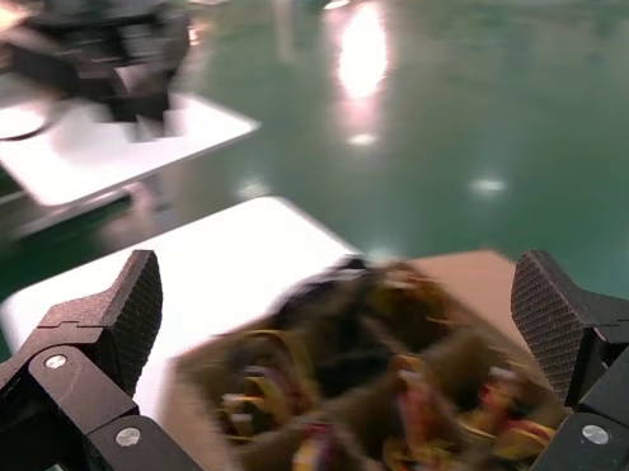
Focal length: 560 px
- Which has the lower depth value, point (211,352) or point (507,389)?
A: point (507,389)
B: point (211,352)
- A
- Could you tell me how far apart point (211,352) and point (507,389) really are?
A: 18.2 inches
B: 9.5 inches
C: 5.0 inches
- B
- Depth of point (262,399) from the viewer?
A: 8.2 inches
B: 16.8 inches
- B
